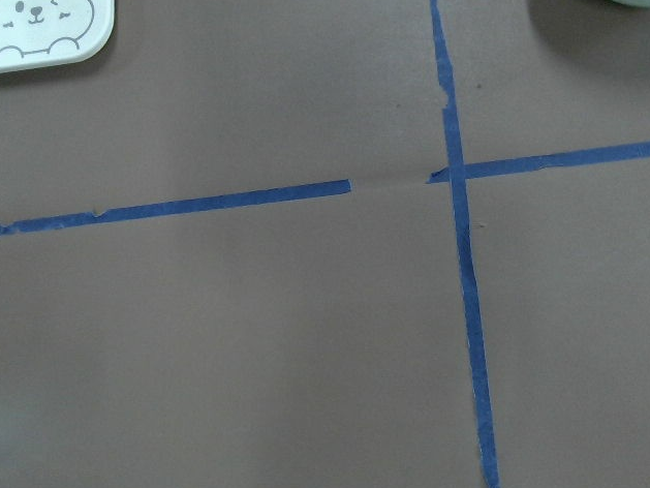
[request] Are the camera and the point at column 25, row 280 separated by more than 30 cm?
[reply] Yes.
